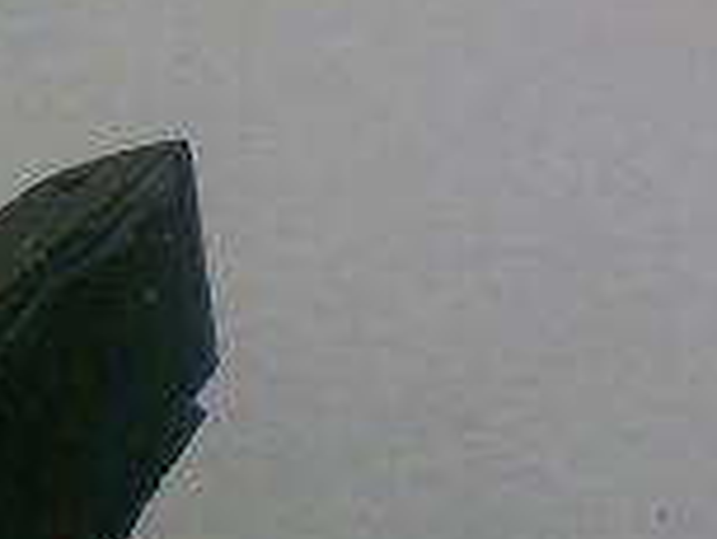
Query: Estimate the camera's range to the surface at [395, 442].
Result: 16.1 centimeters
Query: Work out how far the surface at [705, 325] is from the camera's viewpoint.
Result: 17.6 centimeters
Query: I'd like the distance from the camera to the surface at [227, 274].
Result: 18.9 centimeters
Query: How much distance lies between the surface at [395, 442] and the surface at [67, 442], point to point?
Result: 9.1 centimeters
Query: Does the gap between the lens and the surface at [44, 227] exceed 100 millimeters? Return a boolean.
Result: False
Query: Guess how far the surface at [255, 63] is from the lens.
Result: 23.9 centimeters
